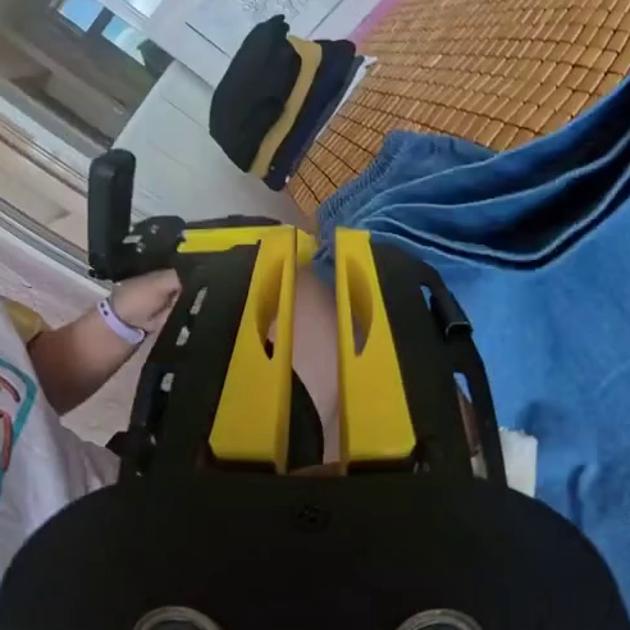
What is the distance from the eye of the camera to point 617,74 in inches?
12.09

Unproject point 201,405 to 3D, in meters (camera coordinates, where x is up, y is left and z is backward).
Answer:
(-0.019, 0.023, -0.071)

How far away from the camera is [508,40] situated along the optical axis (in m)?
0.485

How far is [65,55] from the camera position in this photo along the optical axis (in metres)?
1.078

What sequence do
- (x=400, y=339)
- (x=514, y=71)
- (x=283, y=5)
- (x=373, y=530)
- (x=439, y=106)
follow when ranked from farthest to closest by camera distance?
(x=283, y=5)
(x=439, y=106)
(x=514, y=71)
(x=400, y=339)
(x=373, y=530)

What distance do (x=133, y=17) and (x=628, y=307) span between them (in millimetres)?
1722

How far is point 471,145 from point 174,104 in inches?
55.52

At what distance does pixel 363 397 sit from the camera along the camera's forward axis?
0.073 meters

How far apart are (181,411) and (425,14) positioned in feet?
3.842

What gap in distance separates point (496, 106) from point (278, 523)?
2.010ft

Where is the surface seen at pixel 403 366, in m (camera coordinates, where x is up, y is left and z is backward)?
(-0.012, -0.019, -0.077)

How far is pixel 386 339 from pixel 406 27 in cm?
115.5

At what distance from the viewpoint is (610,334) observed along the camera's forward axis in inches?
10.31

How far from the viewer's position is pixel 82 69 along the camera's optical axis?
1.141 m

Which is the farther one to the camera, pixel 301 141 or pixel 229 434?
pixel 301 141

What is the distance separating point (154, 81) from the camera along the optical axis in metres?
1.249

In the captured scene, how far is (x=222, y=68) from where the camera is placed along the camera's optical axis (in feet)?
3.753

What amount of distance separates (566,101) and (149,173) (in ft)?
5.482

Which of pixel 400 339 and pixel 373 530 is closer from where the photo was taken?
pixel 373 530

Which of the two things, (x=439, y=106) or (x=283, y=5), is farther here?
(x=283, y=5)

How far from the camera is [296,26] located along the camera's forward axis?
3.525 ft

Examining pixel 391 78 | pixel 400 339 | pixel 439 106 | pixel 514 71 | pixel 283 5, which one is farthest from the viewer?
pixel 283 5

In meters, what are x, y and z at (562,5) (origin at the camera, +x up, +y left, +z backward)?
(0.529, -0.467, -0.392)
